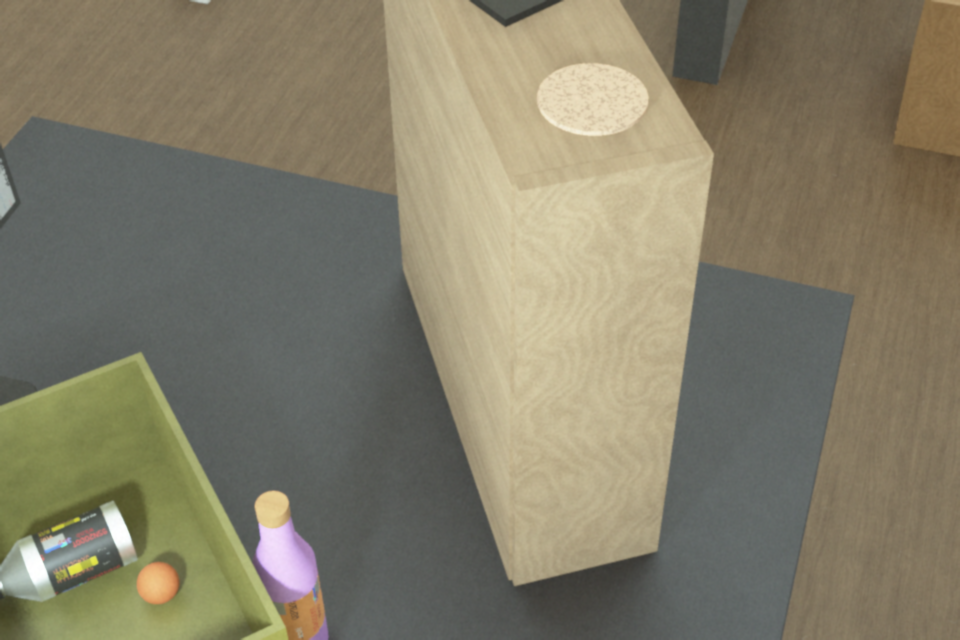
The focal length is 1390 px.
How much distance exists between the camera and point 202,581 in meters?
1.47

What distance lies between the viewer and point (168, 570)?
4.700 ft

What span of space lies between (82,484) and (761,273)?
69.66 inches

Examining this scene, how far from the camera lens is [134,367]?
1.47 m

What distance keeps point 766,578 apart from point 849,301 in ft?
1.43

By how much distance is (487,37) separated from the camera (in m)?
1.20

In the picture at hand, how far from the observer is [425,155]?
143.5 centimetres

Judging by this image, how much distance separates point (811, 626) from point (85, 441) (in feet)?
4.49

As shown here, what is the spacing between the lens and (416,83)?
1399 millimetres

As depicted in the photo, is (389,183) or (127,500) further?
(389,183)

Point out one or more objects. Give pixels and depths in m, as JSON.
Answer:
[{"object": "ball", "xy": [158, 583], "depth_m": 1.421}]

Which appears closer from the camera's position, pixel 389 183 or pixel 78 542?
pixel 78 542

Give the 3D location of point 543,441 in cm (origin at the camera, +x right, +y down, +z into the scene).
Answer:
(5.9, 11.3, 129.7)

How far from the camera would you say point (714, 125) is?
10.797 ft

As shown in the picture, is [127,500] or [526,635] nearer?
[526,635]

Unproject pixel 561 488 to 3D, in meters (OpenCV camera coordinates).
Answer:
(0.080, 0.165, 1.359)

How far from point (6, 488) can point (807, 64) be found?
8.208 ft

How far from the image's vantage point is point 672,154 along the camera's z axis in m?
1.09
